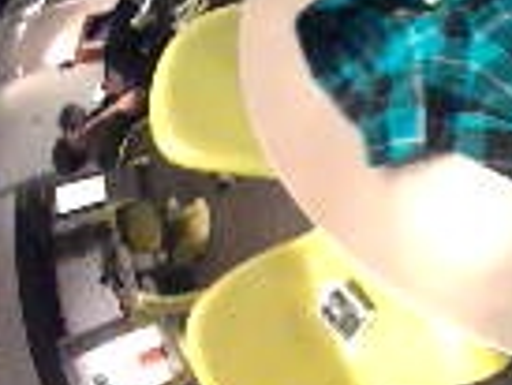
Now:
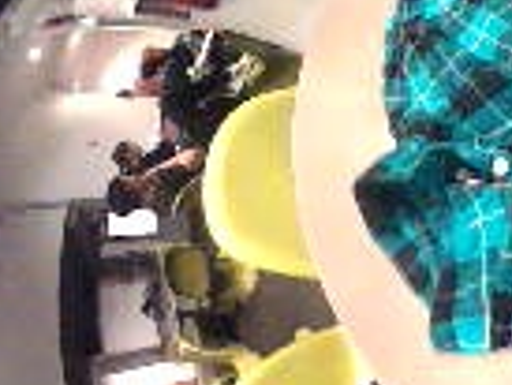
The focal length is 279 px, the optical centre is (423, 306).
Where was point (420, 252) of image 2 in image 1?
[356, 82]
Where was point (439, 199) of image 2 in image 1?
[375, 32]
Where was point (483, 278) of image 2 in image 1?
[417, 78]
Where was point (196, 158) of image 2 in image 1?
[139, 97]
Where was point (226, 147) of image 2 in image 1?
[171, 59]
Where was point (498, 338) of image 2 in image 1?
[432, 131]
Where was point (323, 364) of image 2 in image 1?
[280, 277]
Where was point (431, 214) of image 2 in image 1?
[368, 48]
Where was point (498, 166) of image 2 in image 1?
out of view
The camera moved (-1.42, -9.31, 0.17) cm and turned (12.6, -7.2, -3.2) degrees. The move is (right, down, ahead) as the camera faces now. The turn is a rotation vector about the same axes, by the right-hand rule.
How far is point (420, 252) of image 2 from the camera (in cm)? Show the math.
Same point in image 1: (356, 82)
Lens distortion: too large to triangulate
Depth ≈ 22.6 cm
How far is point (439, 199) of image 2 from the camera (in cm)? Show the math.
Same point in image 1: (375, 32)
Lens distortion: too large to triangulate
Depth ≈ 20.6 cm
